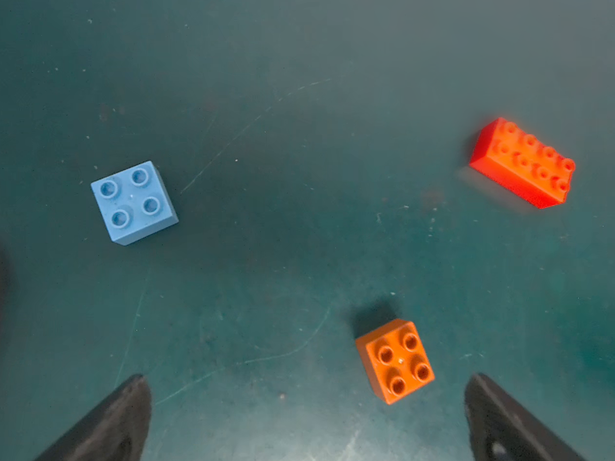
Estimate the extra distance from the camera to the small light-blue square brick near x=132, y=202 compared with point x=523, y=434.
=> 4.0 inches
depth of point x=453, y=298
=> 8.5 inches
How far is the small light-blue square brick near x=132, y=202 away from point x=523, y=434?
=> 7.3 inches
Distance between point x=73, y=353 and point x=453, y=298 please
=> 8.7 inches
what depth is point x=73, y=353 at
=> 6.8 inches
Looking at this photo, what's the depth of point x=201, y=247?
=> 7.6 inches
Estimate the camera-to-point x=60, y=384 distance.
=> 6.7 inches
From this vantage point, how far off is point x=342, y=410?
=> 7.5 inches
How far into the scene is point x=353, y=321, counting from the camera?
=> 7.9 inches
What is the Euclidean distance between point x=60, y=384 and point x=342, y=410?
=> 5.9 inches
